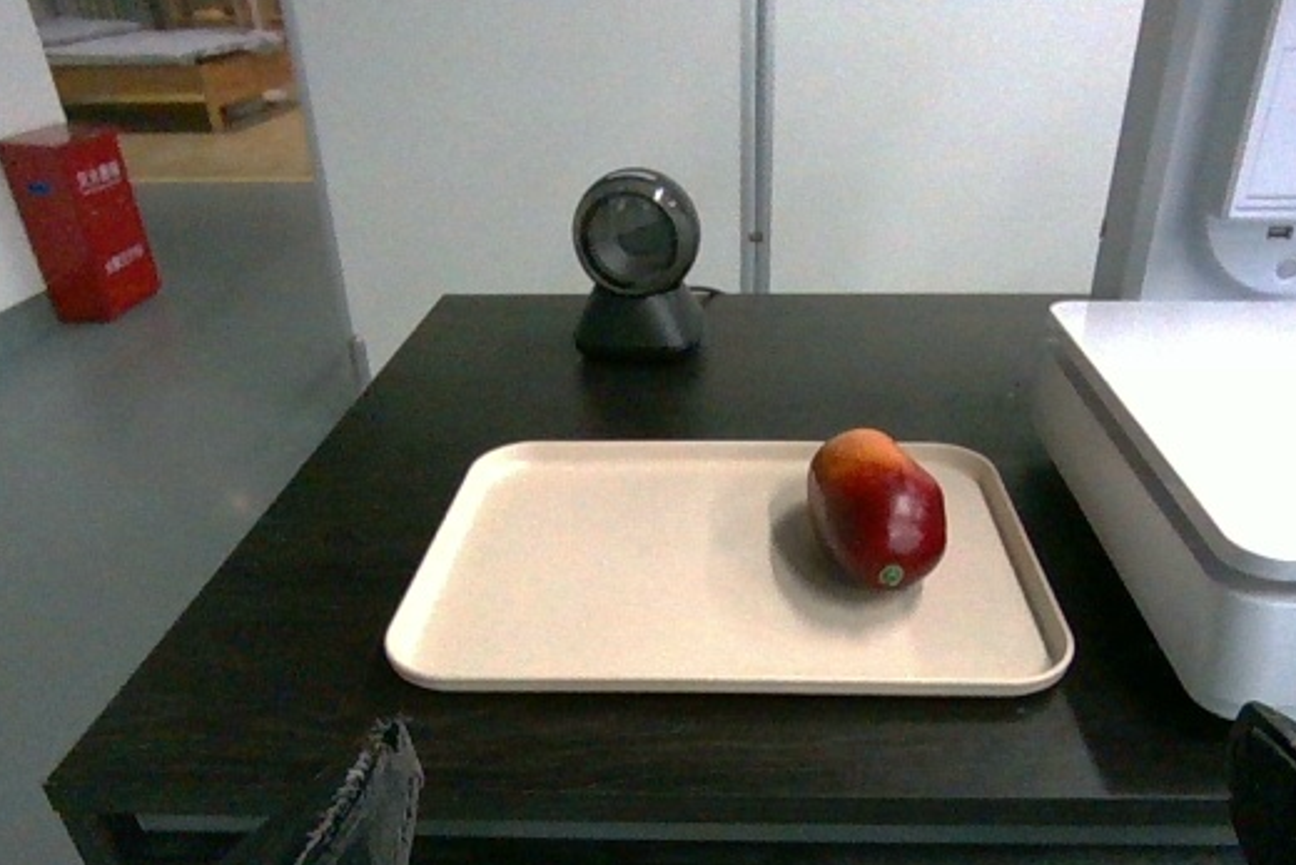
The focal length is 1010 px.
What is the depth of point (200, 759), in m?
0.400
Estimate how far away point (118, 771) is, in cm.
39.5
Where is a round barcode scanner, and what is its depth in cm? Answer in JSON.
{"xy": [636, 220], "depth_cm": 71.6}
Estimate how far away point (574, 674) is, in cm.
42.7
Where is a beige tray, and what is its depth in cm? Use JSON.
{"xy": [586, 564], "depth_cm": 51.4}
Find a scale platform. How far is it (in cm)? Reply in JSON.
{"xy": [1279, 602], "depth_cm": 36.3}
